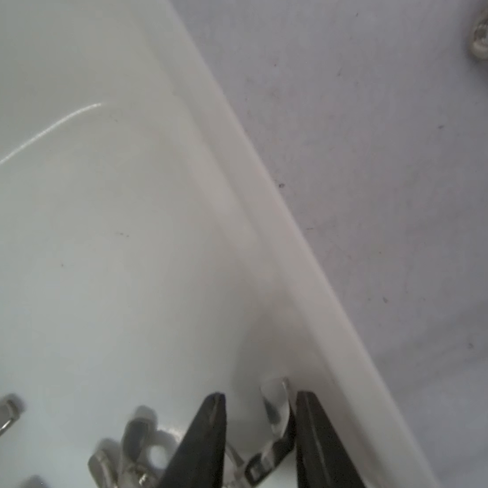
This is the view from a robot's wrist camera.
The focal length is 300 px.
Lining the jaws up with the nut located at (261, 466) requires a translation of 0.1 cm to the left and 1.9 cm down.
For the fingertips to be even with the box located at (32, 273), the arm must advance 3.4 cm.
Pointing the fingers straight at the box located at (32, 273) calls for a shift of 9.1 cm to the left and 2.6 cm up.
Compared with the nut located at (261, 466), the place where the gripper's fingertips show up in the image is higher.
